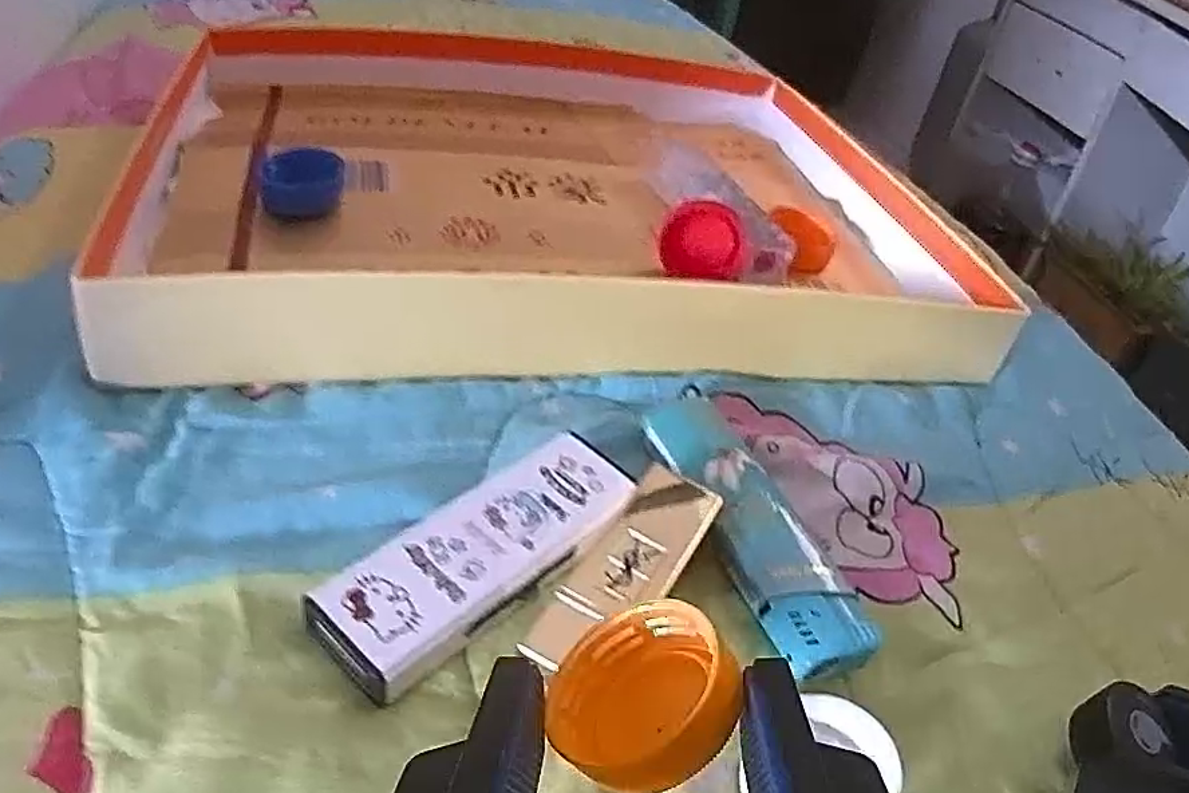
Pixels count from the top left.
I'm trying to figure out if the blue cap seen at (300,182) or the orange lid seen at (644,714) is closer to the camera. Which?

The orange lid

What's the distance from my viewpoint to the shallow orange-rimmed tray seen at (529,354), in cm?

22 centimetres

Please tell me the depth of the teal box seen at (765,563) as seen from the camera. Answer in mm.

184 millimetres

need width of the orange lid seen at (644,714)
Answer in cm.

3 centimetres

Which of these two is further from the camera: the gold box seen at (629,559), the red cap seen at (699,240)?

The red cap

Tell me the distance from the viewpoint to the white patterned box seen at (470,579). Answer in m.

0.16 metres

